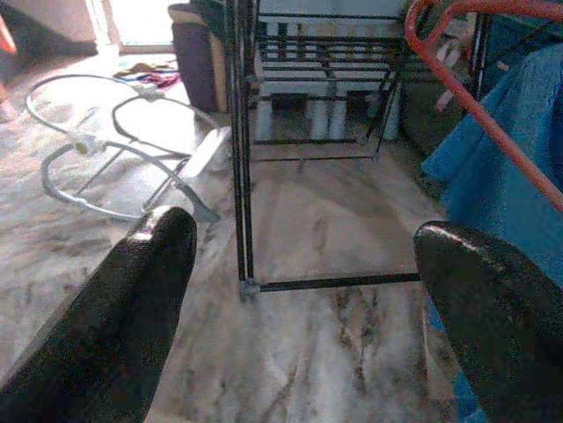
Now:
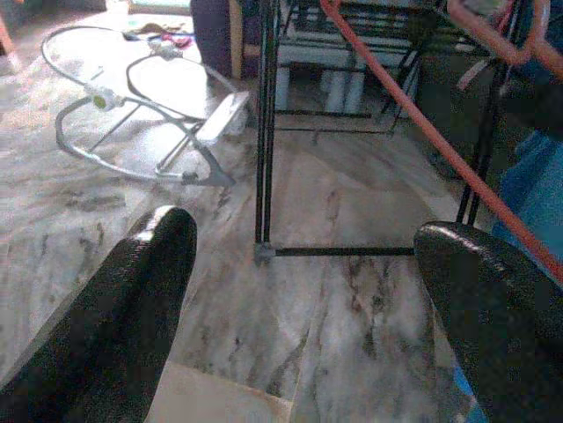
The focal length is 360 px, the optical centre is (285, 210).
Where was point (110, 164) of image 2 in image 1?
[97, 206]
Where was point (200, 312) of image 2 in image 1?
[185, 355]
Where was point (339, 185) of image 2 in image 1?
[325, 213]
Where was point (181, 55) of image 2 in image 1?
[163, 96]
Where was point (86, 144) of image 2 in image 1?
[74, 188]
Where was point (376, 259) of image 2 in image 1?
[365, 288]
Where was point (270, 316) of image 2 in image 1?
[256, 356]
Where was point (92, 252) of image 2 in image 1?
hidden
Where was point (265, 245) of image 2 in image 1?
[249, 281]
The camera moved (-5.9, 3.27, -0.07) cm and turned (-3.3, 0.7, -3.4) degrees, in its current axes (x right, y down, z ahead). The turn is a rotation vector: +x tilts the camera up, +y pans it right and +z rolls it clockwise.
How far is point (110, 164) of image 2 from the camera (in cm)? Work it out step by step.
Same point in image 1: (97, 206)
Lens distortion: small
With the camera's turn undone = (97, 206) rotated by (3.3, -0.7, 3.4) degrees = (92, 174)
Disparity in x = 92 - 110 = -18 px
Pixels from centre = 92 - 285 = -193 px
Depth = (focal length * move right - pixels from centre * move ahead) / disparity = (360 * (-5.9) - (-193) * (-0.07)) / (-18) = (-2124 - 13.51) / (-18) = -2137.51 / (-18) = 118.8 cm
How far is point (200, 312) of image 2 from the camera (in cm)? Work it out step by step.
Same point in image 1: (185, 355)
Lens distortion: small
With the camera's turn undone = (185, 355) rotated by (3.3, -0.7, 3.4) degrees = (175, 326)
Disparity in x = 175 - 200 = -25 px
Pixels from centre = 175 - 285 = -110 px
Depth = (focal length * move right - pixels from centre * move ahead) / disparity = (360 * (-5.9) - (-110) * (-0.07)) / (-25) = (-2124 - 7.7) / (-25) = -2131.7 / (-25) = 85.3 cm
